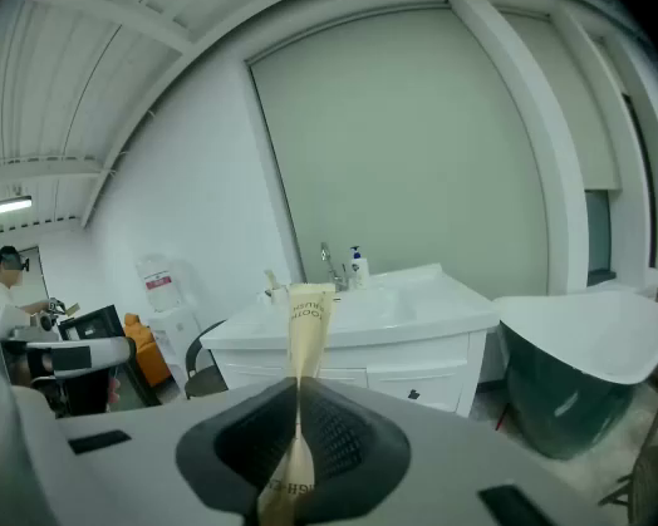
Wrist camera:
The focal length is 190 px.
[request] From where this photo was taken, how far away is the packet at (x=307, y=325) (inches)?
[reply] 4.3
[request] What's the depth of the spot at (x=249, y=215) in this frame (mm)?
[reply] 1001
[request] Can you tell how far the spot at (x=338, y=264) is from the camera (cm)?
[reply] 109.8
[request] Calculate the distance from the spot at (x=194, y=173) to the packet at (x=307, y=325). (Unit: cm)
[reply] 142.9
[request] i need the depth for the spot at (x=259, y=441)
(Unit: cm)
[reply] 6.4
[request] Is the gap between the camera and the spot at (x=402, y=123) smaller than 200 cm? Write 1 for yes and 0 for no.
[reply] 1
